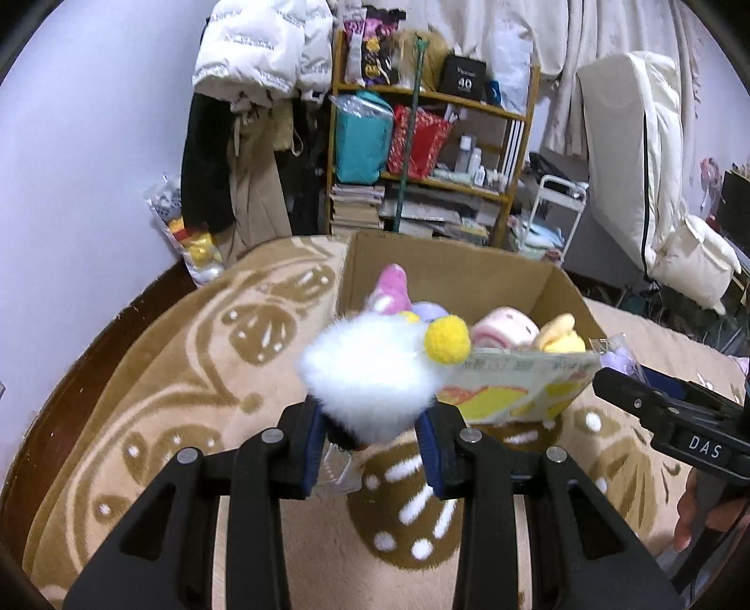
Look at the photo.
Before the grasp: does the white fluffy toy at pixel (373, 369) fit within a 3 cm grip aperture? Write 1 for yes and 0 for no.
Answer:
0
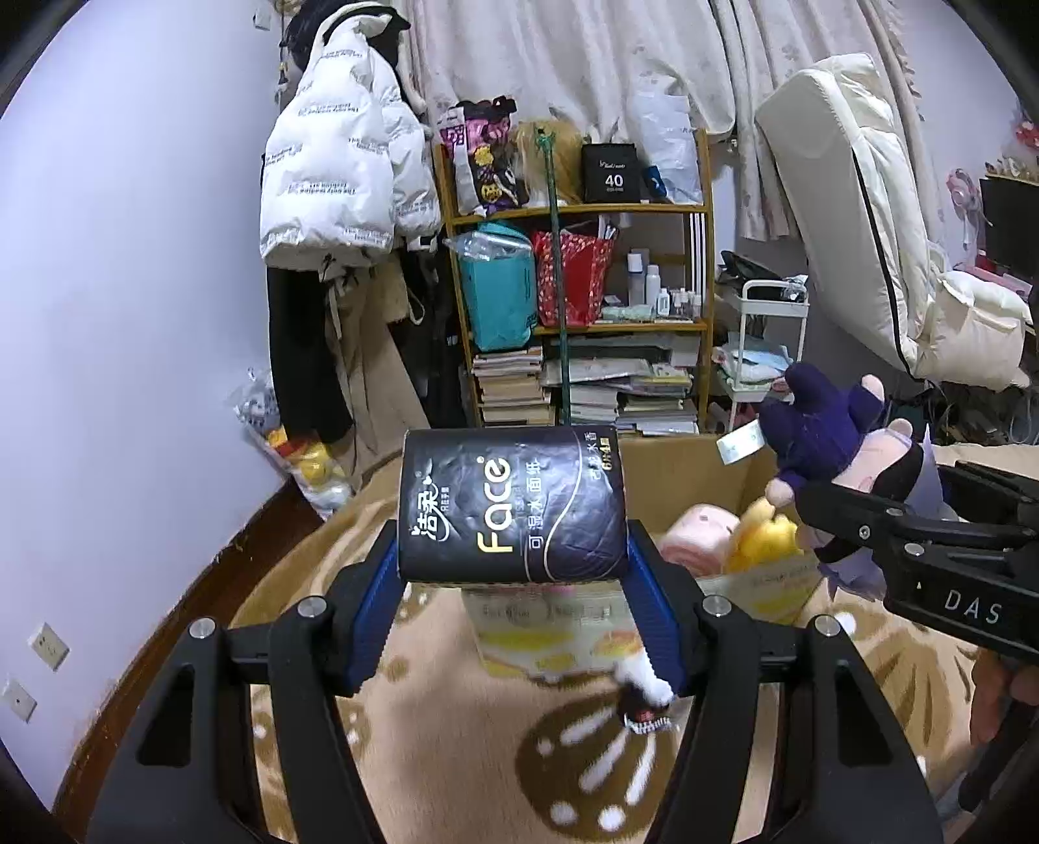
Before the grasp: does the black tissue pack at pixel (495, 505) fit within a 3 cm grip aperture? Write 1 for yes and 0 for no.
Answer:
0
